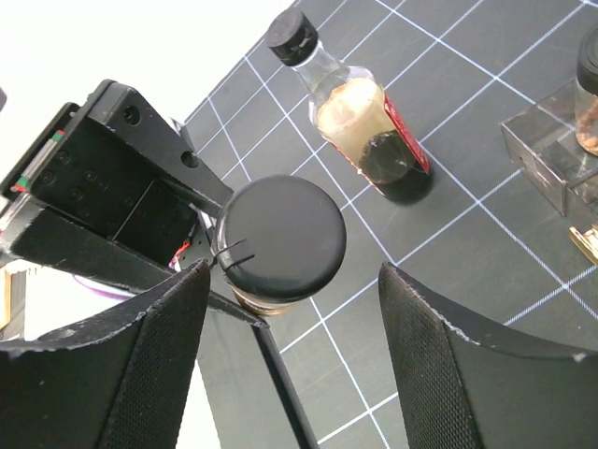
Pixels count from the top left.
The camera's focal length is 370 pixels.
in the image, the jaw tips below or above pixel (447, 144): Below
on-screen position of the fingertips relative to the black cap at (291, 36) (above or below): Below
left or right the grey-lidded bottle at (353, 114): Right
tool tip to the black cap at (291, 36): 0.16 m
